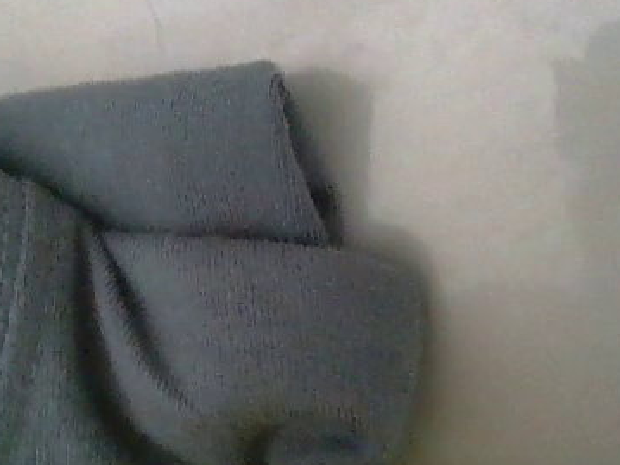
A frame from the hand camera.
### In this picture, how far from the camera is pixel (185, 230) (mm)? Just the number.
90

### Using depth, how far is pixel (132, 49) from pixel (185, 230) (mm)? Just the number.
30

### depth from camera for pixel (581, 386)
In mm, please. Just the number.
78

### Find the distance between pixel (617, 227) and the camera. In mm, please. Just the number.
74

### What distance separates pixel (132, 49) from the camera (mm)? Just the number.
99

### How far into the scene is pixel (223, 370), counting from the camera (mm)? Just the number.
80

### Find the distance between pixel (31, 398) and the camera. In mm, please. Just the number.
87

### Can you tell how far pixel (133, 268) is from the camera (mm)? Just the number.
88

